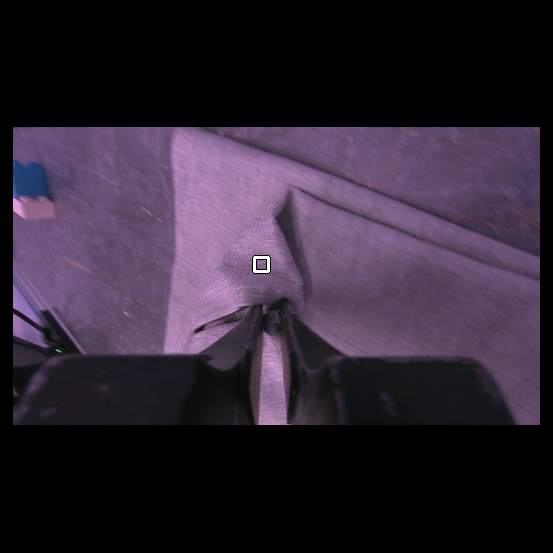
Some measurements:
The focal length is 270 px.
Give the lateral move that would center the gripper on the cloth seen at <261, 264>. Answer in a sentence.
With respect to the gripper tips, the lateral displacement of the cloth seen at <261, 264> is 6 millimeters to the left.

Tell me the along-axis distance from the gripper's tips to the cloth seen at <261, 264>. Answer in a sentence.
Projected onto the approach axis, the distance from the fingertips to the cloth seen at <261, 264> comes to 17 millimeters.

